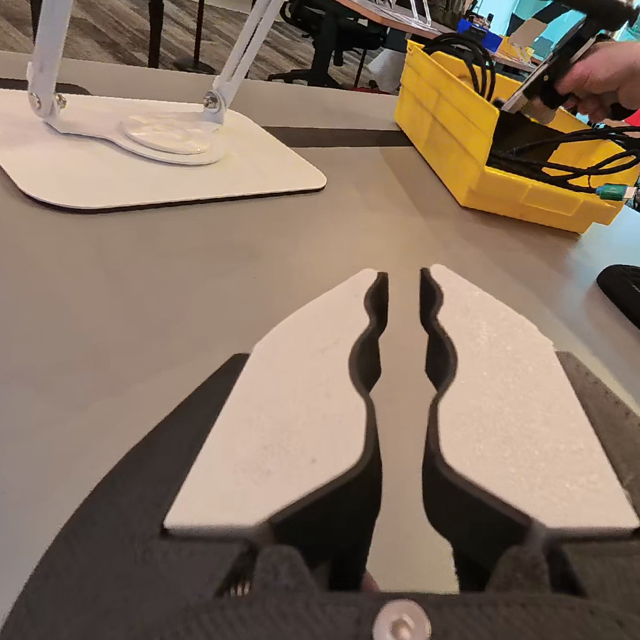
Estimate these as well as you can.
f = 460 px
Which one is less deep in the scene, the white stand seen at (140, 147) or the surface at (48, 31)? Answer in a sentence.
Depth-wise, of the white stand seen at (140, 147) and the surface at (48, 31), the nearer is the surface at (48, 31).
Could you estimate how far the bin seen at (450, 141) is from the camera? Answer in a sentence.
In this image, the depth of the bin seen at (450, 141) is roughly 0.492m.
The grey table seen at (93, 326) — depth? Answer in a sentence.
The camera sees the grey table seen at (93, 326) at a depth of 0.234m.
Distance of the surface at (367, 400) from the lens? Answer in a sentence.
From the lens, the surface at (367, 400) is about 0.083m away.
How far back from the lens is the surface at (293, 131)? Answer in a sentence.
From the viewpoint of this photo, the surface at (293, 131) is 0.511m away.
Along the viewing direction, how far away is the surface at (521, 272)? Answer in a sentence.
Relative to the camera, the surface at (521, 272) sits at a depth of 0.398m.
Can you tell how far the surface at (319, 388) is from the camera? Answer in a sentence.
The surface at (319, 388) lies at roughly 0.087m from the camera.
